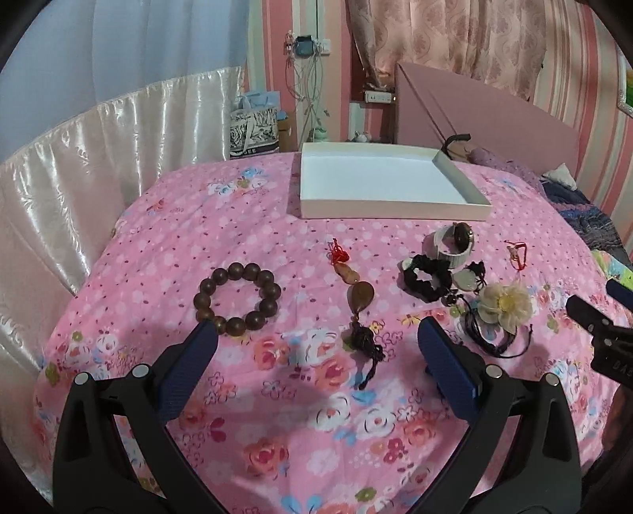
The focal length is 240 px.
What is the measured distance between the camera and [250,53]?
36.05 inches

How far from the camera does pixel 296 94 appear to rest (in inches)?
43.43

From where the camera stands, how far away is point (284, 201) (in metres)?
0.390

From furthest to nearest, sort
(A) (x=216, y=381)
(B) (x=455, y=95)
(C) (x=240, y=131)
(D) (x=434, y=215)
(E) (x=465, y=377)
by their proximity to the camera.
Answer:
(B) (x=455, y=95), (C) (x=240, y=131), (D) (x=434, y=215), (A) (x=216, y=381), (E) (x=465, y=377)

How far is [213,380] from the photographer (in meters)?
0.188

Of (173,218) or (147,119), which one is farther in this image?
(147,119)

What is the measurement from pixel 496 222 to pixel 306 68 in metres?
1.170

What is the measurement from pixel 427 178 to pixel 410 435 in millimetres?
464

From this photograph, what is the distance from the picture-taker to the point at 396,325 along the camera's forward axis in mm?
231

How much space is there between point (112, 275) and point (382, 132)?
1423 mm

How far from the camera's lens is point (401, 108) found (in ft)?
3.444

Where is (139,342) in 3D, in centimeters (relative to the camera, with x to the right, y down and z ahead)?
(-19.5, 9.9, 20.3)

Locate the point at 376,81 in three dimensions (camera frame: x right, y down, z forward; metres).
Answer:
(0.327, -0.924, 1.055)

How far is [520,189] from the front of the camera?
0.461 m

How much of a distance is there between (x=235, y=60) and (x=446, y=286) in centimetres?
133.9

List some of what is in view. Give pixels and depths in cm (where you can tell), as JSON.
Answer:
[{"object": "empty white tray", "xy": [392, 186], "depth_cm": 42.9}, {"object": "bed", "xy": [166, 245], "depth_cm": 30.4}, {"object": "bead bracelet", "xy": [237, 299]}]

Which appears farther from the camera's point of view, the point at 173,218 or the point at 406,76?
the point at 406,76

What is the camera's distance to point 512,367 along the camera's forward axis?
17.5cm
